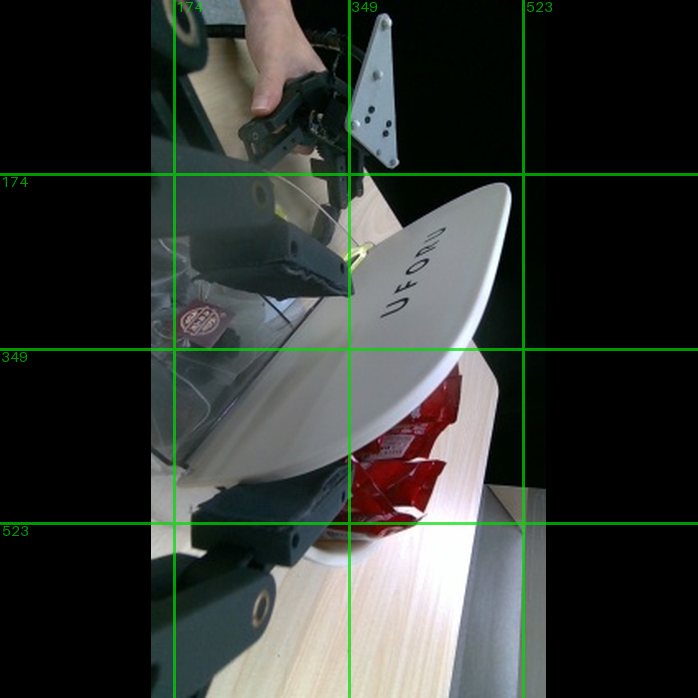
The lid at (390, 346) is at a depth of 0.080 m.
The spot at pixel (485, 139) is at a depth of 0.703 m.
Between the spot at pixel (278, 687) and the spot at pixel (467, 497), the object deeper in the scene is the spot at pixel (467, 497).
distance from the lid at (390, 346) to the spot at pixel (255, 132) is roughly 0.266 m
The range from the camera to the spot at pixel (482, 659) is 1.257 m.
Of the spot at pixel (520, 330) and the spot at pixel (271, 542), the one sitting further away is the spot at pixel (520, 330).
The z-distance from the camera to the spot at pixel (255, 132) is 0.272 m.
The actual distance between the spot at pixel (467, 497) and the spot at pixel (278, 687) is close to 0.303 m.
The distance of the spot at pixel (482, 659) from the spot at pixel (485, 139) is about 1.624 m.
